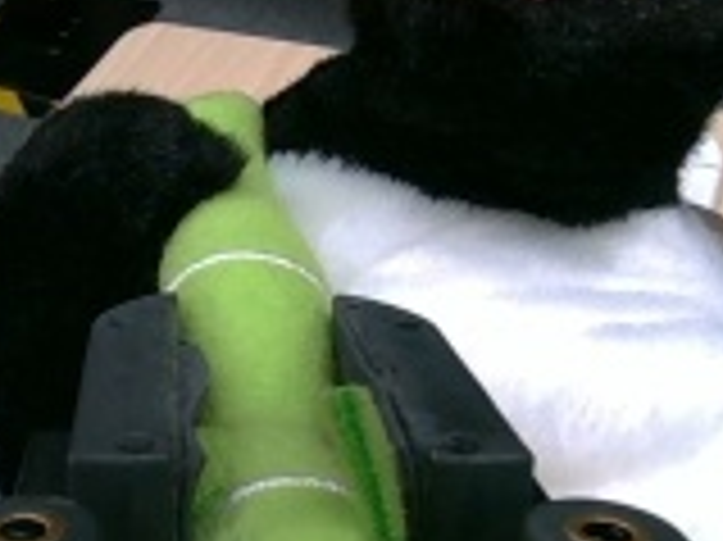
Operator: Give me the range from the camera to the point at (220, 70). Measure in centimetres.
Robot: 66.3
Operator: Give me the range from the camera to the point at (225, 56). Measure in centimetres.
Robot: 67.2
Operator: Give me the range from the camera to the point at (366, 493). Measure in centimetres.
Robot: 8.9
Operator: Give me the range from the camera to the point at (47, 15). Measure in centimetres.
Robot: 177.8
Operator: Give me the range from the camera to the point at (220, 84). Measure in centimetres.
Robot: 65.2
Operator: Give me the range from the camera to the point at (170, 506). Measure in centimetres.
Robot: 7.8
